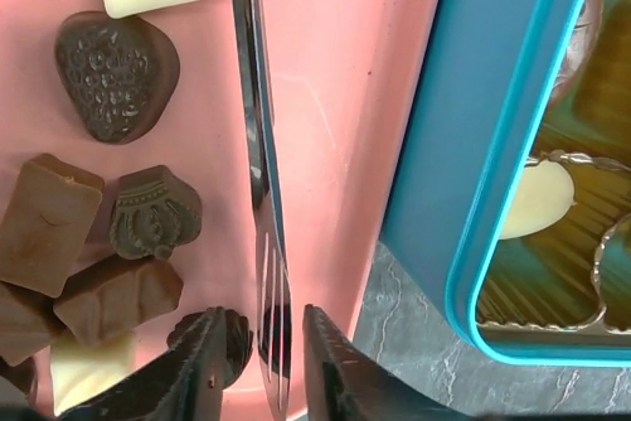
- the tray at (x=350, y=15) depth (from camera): 131 millimetres
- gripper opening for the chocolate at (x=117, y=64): 29 millimetres
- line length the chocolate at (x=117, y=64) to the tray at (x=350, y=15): 63 millimetres
